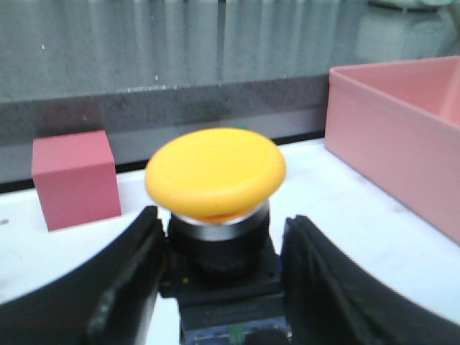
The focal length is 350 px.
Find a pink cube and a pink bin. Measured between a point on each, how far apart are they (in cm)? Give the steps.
Pink cube: at (74, 176), depth: about 27.7 cm
Pink bin: at (393, 120), depth: about 33.3 cm
Gap in the image plane: about 27.9 cm
Depth gap = 33.3 - 27.7 = 5.6 cm
Distance = sqrt(gap in the image plane^2 + depth gap^2) = sqrt(27.9^2 + 5.6^2) = 28.5 cm
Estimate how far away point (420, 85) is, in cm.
47.4
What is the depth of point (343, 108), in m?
0.393
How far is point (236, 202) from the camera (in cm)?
9.2
